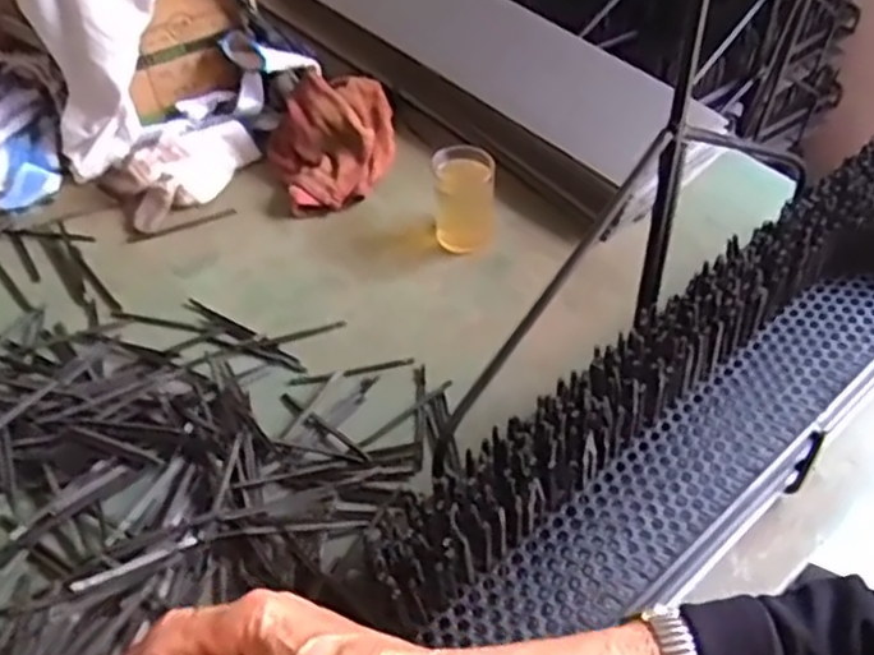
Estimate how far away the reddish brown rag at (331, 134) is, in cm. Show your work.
Edges: (318, 74), (318, 212)
Actual span ≈ 14.0 cm
Span in the image = 212 − 74 = 138 px
Focal length ≈ 830 px
Depth = focal length × actual span ÷ span in the image = 830 × 14.0 ÷ 138 = 84.2 cm
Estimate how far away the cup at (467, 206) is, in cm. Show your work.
Edges: (463, 144), (463, 254)
Actual span ≈ 10.2 cm
Span in the image = 254 − 144 = 110 px
Depth = focal length × actual span ÷ span in the image = 830 × 10.2 ÷ 110 = 77.0 cm
